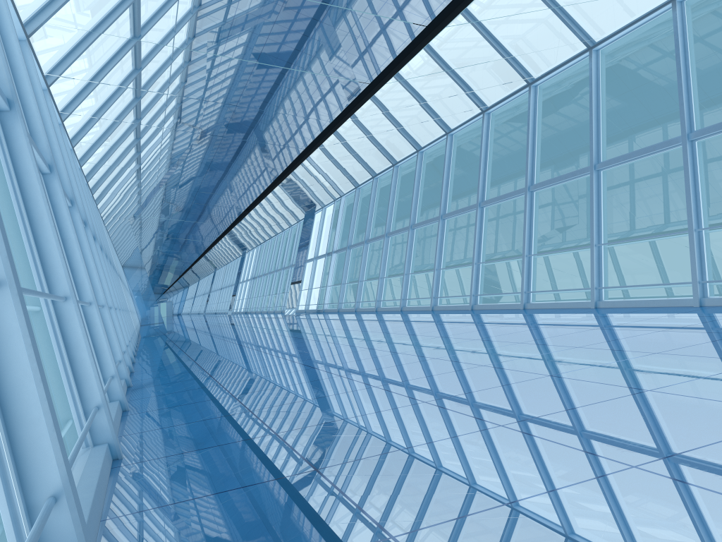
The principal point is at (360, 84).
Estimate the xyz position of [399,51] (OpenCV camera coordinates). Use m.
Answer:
(0.50, -0.42, 7.70)

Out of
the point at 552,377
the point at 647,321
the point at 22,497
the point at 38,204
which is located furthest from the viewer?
the point at 647,321

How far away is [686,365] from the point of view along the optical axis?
4.06m

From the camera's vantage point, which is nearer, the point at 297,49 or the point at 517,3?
the point at 517,3

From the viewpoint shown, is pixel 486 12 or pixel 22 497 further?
pixel 486 12

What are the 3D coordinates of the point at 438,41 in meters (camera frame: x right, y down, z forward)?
(0.98, -0.54, 7.60)

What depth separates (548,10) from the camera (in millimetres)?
7795

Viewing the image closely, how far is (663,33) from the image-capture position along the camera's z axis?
176 ft

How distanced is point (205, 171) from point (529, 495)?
13.3 meters

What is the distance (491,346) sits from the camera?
6373 mm

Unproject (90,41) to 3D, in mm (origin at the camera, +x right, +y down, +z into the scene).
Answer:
(-3618, -582, 7988)

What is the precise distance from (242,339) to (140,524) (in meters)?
11.6

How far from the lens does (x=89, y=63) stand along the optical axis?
8705mm

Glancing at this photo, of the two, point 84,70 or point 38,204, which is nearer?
point 38,204

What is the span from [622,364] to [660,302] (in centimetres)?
457

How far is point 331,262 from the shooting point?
2434 centimetres

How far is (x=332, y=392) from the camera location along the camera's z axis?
191 inches

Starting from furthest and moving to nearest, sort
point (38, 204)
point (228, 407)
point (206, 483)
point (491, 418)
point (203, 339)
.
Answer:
1. point (203, 339)
2. point (228, 407)
3. point (38, 204)
4. point (491, 418)
5. point (206, 483)

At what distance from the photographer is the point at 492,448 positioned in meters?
2.76

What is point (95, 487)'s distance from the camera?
8.64ft

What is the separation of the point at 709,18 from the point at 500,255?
32463mm

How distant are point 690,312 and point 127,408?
6300 mm

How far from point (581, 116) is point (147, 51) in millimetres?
45367
